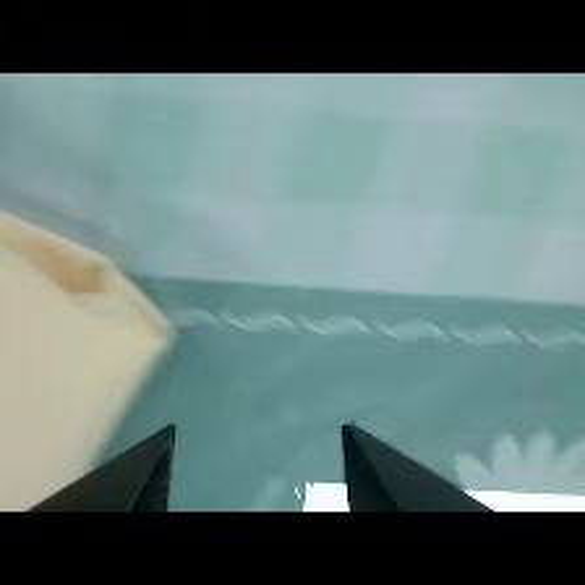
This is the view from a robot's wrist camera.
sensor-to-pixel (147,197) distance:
0.26 m
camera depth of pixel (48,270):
0.28 m
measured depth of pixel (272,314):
0.28 m
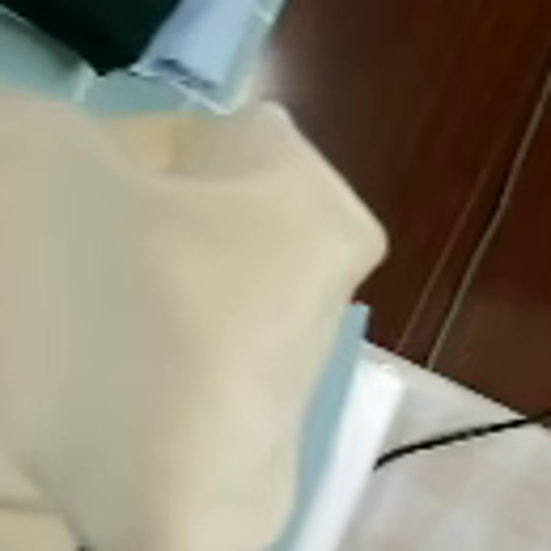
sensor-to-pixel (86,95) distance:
0.50 m
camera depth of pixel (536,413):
0.64 m
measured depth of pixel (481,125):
0.62 m
